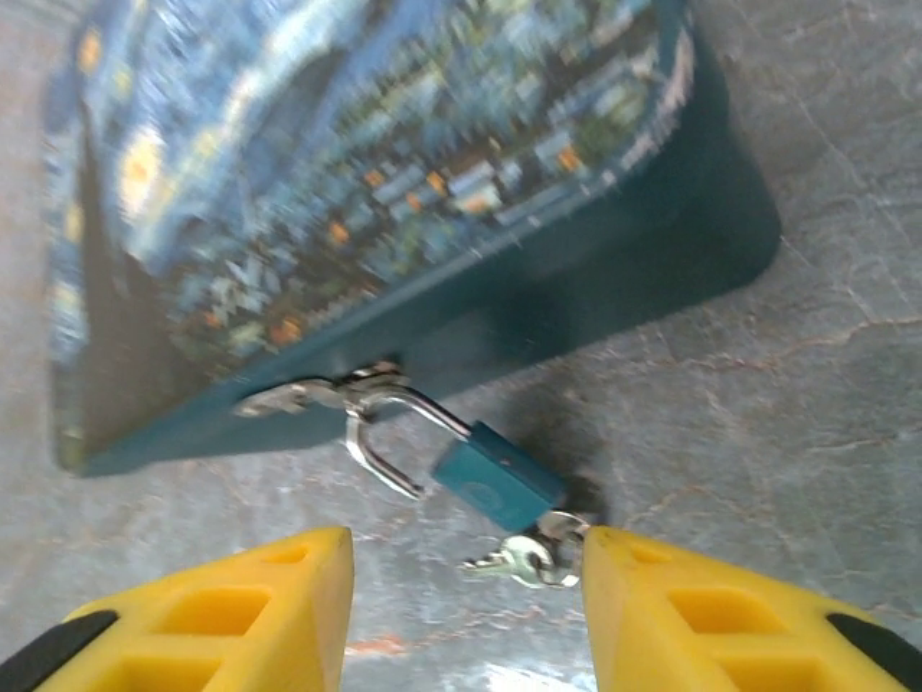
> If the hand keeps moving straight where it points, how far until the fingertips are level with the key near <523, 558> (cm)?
3.7
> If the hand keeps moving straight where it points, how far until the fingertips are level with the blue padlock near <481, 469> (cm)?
3.1
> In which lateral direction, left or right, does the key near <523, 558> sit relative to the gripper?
right
